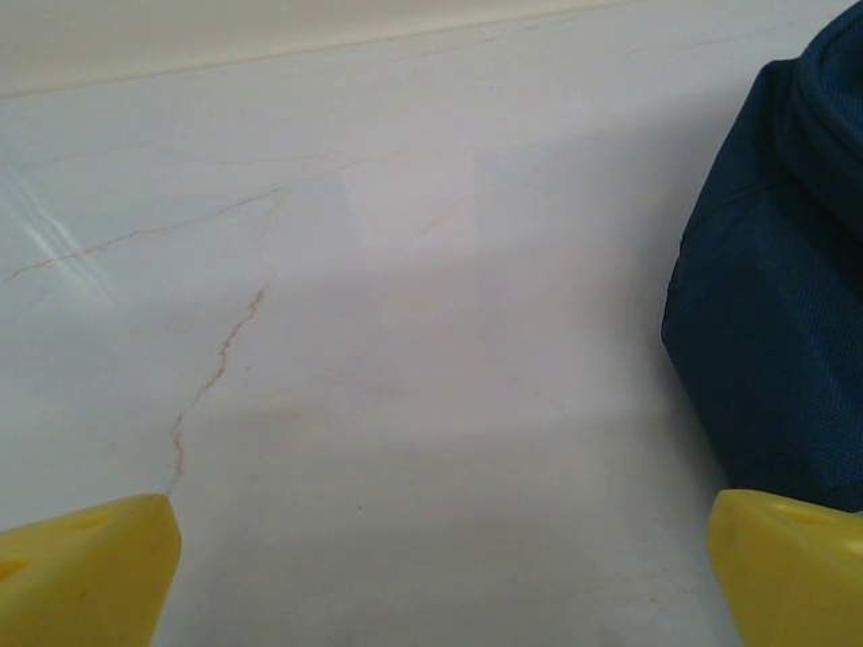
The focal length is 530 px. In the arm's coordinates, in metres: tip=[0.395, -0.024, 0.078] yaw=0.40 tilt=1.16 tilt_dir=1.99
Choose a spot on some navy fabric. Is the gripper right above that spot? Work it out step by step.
Navy fabric: at (762, 324)
Spot straight below the gripper: (459, 607)
Error right in the picture ≈ 0.083 m
Error up in the picture ≈ 0.053 m
Picture right, in the arm's axes = (cos(yaw), sin(yaw)) = (cos(0.40), sin(0.40)) = (0.921, 0.389)
Picture up, in the arm's axes = (-sin(yaw), cos(yaw)) = (-0.389, 0.921)
Move = error right · picture right + error up · picture up = 0.083 · (0.921, 0.389) + 0.053 · (-0.389, 0.921) = (0.056, 0.081) m
New position = tip + move = (0.395, -0.024) + (0.056, 0.081) = (0.451, 0.057) m
Length of the move = √(0.056² + 0.081²) = 0.098 m
Lined up (within 0.02 m)? 0.098 ≥ 0.02, so no
